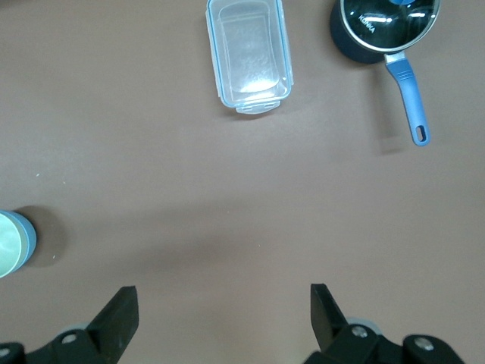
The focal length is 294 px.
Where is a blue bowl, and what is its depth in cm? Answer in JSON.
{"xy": [29, 238], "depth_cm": 58.6}
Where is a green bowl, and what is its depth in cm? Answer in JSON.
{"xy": [9, 244], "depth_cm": 62.0}
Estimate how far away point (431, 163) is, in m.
0.61
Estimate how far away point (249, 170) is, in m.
0.62
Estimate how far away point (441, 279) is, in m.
0.64
